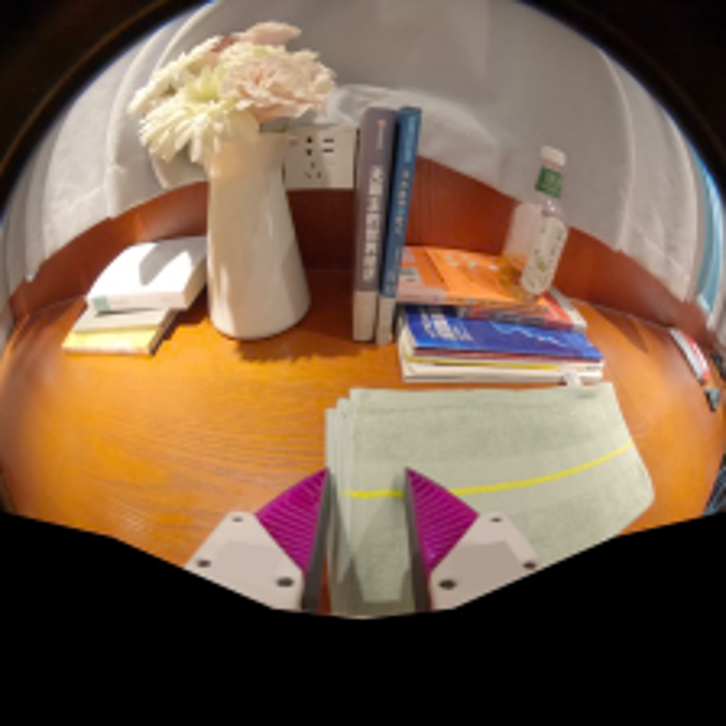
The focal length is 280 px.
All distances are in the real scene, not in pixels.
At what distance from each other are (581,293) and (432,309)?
403mm

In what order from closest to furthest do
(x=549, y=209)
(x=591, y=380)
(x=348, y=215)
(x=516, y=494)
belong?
(x=516, y=494) → (x=549, y=209) → (x=591, y=380) → (x=348, y=215)

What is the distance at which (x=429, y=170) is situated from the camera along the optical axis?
319mm

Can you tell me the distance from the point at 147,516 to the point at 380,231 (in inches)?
12.41

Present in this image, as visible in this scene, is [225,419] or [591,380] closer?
[225,419]

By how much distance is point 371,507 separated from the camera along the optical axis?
0.18m

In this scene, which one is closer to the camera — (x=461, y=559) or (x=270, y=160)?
(x=461, y=559)

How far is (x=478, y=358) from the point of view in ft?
0.91

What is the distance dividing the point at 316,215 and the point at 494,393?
1.080ft

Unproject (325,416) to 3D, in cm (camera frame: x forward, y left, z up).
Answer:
(24.0, 3.3, -4.7)

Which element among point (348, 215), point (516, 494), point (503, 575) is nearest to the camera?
point (503, 575)

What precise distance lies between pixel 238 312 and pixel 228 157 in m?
0.17

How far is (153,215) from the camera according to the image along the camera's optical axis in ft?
1.09

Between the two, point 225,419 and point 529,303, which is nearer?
point 225,419

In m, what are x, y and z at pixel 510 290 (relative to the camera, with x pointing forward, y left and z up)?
(0.310, -0.182, 0.089)

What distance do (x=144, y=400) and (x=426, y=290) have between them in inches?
13.14

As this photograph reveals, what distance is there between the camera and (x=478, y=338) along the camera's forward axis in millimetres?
288

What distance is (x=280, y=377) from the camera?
10.59 inches

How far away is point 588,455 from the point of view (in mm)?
203

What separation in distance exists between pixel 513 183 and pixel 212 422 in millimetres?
477

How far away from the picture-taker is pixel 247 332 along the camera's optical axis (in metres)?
0.30

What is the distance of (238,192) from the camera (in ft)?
0.69

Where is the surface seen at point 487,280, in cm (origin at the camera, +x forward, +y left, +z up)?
(33.4, -16.2, 10.7)
